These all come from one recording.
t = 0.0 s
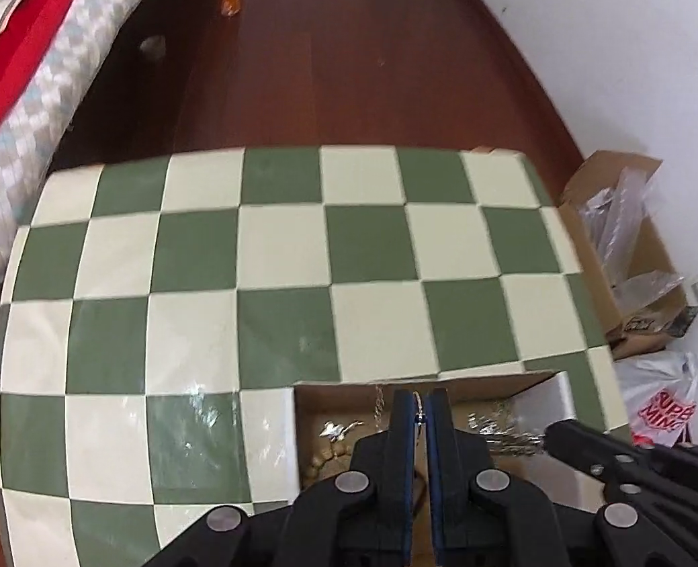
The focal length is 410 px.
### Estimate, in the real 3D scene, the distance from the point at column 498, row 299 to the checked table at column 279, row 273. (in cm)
18.9 centimeters.

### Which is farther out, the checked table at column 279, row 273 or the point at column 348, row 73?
The point at column 348, row 73.

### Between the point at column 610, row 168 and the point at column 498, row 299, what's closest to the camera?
The point at column 498, row 299.

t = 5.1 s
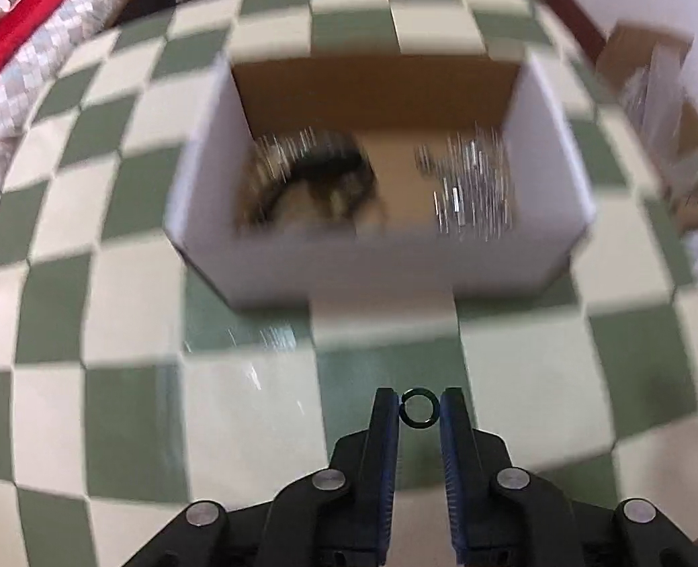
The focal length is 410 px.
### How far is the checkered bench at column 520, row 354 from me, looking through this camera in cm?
20.2 centimeters.

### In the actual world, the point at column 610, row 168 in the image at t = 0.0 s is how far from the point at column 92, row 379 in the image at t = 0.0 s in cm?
92.8 centimeters.

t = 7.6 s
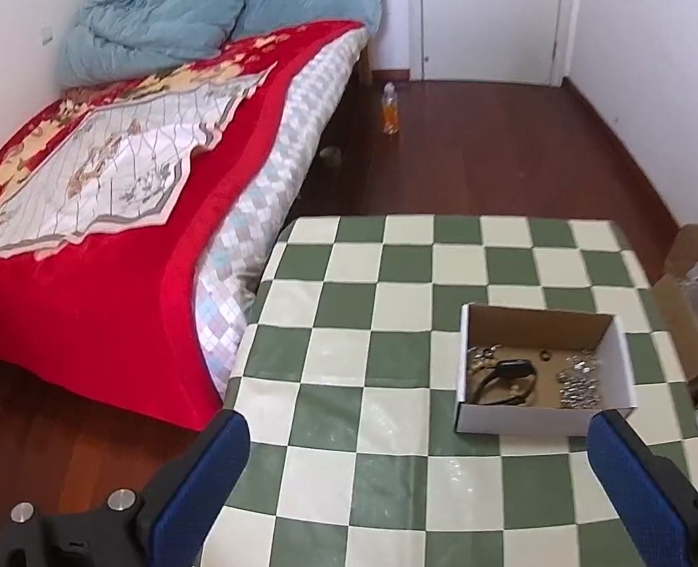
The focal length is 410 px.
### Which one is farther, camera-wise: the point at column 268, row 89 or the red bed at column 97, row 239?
The point at column 268, row 89.

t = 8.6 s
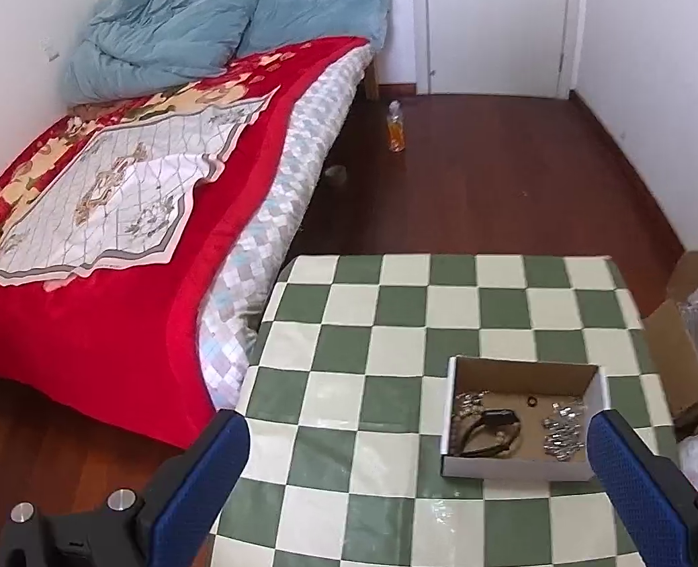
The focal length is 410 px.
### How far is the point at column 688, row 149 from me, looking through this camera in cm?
97.0 centimeters.

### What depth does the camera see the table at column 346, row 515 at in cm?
40.5 centimeters.

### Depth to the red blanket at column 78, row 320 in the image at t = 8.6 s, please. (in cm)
62.7 centimeters.

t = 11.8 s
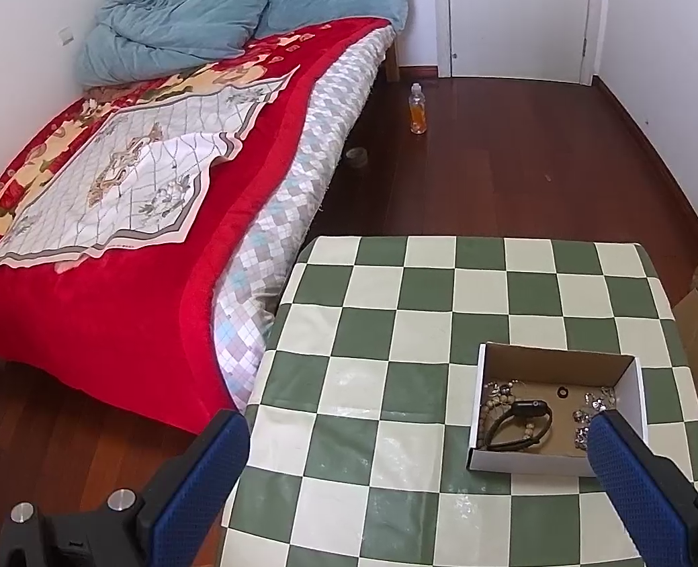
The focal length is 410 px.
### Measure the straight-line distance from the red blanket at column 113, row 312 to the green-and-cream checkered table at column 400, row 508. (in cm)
52.8 centimeters.

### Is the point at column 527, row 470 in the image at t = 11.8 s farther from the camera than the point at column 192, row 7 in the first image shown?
No.

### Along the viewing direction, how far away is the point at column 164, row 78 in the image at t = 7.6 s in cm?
147.6 centimeters.

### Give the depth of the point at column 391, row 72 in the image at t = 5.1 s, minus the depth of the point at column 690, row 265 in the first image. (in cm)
-46.3 centimeters.

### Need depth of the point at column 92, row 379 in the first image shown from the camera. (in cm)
27.1 centimeters.

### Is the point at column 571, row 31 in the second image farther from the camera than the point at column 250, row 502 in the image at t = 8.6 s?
Yes.

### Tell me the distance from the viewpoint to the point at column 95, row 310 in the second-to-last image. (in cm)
62.3 centimeters.

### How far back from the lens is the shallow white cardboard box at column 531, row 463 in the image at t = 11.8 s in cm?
34.2 centimeters.

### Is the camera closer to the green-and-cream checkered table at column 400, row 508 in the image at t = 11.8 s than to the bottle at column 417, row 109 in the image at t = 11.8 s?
Yes.

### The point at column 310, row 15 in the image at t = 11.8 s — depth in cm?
169.9 centimeters.

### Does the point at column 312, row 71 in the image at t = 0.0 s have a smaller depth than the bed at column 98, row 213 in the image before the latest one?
No.

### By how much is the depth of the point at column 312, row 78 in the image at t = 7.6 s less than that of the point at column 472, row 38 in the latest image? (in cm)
83.5 centimeters.

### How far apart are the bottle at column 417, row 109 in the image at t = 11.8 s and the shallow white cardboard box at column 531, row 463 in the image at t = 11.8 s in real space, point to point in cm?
162.4 centimeters.

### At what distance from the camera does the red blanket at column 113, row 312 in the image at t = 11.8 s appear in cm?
60.4 centimeters.

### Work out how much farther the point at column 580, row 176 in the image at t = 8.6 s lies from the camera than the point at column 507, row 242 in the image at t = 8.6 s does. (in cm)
22.1 centimeters.

